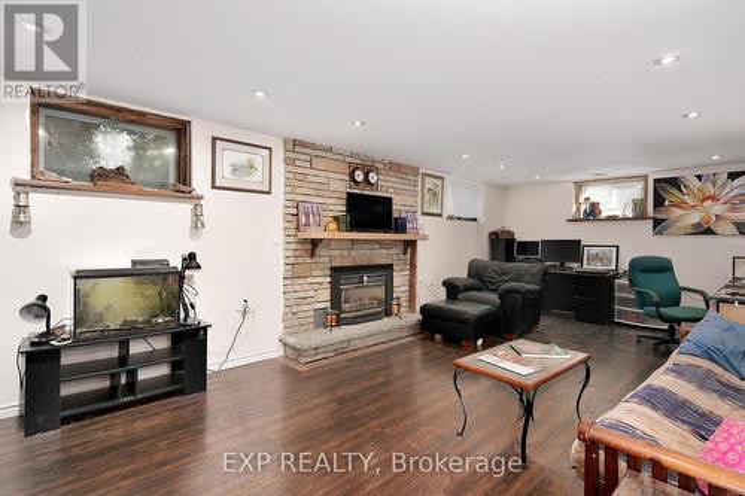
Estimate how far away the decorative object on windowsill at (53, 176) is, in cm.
256.1
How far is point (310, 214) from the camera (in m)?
4.04
